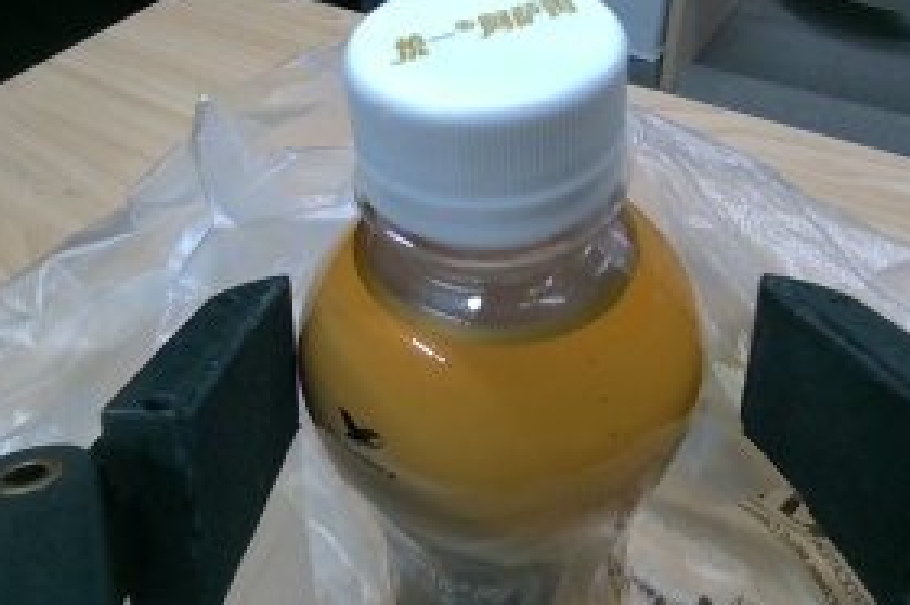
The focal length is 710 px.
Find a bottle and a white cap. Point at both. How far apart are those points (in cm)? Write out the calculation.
Bottle: at (502, 356), depth ≈ 6.8 cm
White cap: at (485, 56), depth ≈ 6.9 cm
Difference across the image ≈ 2.9 cm
Depth difference = 6.9 - 6.8 = 0.1 cm
Total distance = sqrt(difference across the image^2 + depth difference^2) = sqrt(2.9^2 + 0.1^2) = 2.9 cm
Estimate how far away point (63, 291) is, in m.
0.171
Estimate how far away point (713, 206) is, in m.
0.175
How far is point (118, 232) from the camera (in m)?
0.184
